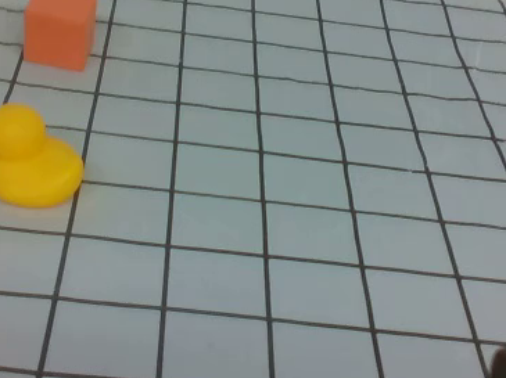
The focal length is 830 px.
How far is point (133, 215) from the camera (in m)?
0.404
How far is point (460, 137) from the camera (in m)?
0.495
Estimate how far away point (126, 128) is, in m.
0.453
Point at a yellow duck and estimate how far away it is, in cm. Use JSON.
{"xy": [31, 169], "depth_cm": 39.0}
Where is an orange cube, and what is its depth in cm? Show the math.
Pixel: (58, 14)
Edge pixels: (25, 19), (93, 32)
Apparent size = sqrt((93 - 25)^2 + (32 - 19)^2) = 69 px
Physical size ≈ 3.8 cm
Distance from the camera = focal length * physical size / apparent size = 830 * 3.8 / 69 = 45.7 cm
